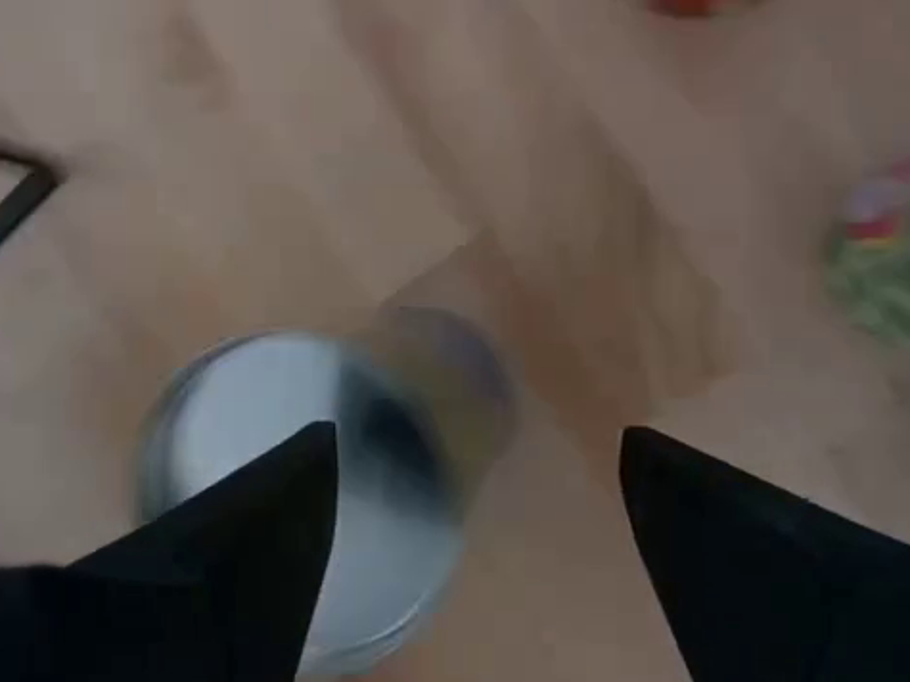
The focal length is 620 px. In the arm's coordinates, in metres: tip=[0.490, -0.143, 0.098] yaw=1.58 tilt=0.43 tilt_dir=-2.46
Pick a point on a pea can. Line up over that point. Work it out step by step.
Pea can: pixel (391, 541)
Going straight down, the gripper lands at: (550, 404)
Offset right in the image ≈ -0.020 m
Offset up in the image ≈ -0.017 m
Image right, in the arm's axes = (cos(yaw), sin(yaw)) = (cos(1.58), sin(1.58)) = (-0.009, 1.000)
Image up, in the arm's axes = (-sin(yaw), cos(yaw)) = (-1.000, -0.009)
Move = offset right × image right + offset up × image up = -0.020 × (-0.009, 1.000) + (-0.017) × (-1.000, -0.009) = (0.017, -0.020) m
Goal = tip + move = (0.490, -0.143) + (0.017, -0.020) = (0.507, -0.163) m
Distance to move = √(0.017² + (-0.020)²) = 0.026 m
Already lined up (within 0.02 m)? 0.026 ≥ 0.02, so no
